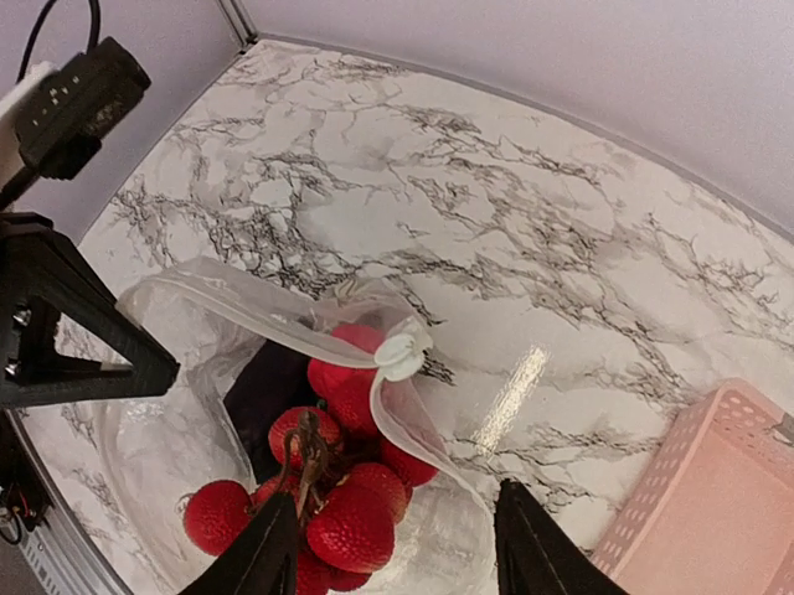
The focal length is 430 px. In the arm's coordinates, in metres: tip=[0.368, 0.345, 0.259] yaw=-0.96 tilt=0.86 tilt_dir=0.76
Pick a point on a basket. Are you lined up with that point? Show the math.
Basket: at (725, 490)
Where the gripper would land if lowered straight down: (443, 476)
Error right in the image ≈ 0.252 m
Error up in the image ≈ -0.047 m
Image right, in the arm's axes = (cos(yaw), sin(yaw)) = (cos(-0.96), sin(-0.96)) = (0.574, -0.819)
Image up, in the arm's axes = (-sin(yaw), cos(yaw)) = (0.819, 0.574)
Move = error right × image right + error up × image up = 0.252 × (0.574, -0.819) + (-0.047) × (0.819, 0.574) = (0.106, -0.233) m
New position = tip + move = (0.368, 0.345) + (0.106, -0.233) = (0.474, 0.112) m
Distance to move = √(0.106² + (-0.233)²) = 0.256 m
Lined up (within 0.02 m)? 0.256 ≥ 0.02, so no
